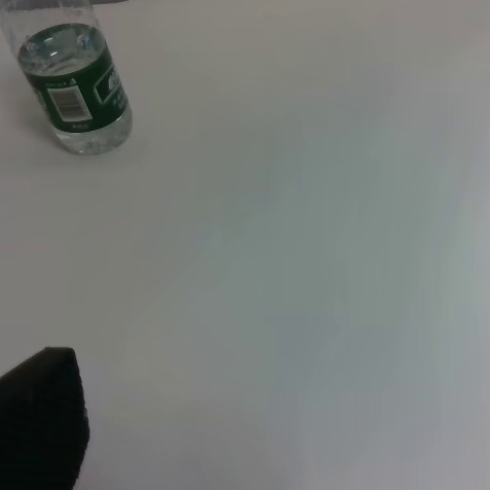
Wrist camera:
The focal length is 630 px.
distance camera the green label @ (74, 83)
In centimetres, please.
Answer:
Roughly 43.0 cm.
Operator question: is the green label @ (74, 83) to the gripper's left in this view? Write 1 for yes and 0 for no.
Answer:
1
